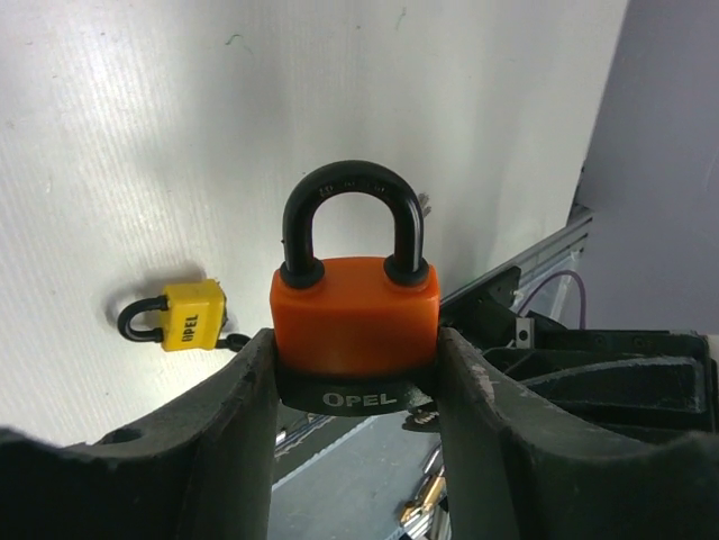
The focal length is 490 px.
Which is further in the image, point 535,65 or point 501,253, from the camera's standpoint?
point 501,253

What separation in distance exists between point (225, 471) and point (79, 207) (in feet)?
0.796

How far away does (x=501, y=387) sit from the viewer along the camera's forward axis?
3.72 inches

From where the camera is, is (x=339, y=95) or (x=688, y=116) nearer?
(x=339, y=95)

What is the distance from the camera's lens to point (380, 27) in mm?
346

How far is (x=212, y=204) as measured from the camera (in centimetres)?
32.2

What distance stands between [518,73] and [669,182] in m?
0.355

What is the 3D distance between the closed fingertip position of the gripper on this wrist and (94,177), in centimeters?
20.1

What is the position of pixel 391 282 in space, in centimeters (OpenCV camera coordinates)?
(0.8, 0.3, 11.8)

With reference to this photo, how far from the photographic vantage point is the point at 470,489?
9.2cm

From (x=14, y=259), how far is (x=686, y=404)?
0.331m

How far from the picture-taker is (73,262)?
28.0 centimetres

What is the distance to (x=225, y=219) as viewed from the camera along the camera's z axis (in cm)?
33.4

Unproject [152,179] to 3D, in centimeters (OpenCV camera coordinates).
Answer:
(-12.3, -5.4, 28.9)

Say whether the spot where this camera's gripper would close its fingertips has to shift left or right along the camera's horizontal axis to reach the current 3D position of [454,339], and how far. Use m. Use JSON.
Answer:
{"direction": "right", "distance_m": 0.024}

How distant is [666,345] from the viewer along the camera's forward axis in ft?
0.685

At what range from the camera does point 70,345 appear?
301mm

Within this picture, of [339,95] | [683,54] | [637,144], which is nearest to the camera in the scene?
[339,95]

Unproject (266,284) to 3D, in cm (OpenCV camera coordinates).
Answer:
(-7.3, 1.1, 38.5)

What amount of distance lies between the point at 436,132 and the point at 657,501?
0.424 m

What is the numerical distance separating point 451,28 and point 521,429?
15.38 inches

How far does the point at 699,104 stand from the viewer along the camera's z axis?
0.616 m

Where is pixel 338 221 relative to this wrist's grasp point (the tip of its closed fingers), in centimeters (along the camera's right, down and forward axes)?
(-1.8, -6.0, 25.6)

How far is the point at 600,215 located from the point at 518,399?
78.4 cm

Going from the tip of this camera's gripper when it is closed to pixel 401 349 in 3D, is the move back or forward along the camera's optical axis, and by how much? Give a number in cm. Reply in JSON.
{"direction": "back", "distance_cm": 2.7}

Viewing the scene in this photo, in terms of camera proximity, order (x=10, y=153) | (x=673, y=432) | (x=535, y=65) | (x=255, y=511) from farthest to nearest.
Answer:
(x=535, y=65) → (x=10, y=153) → (x=673, y=432) → (x=255, y=511)
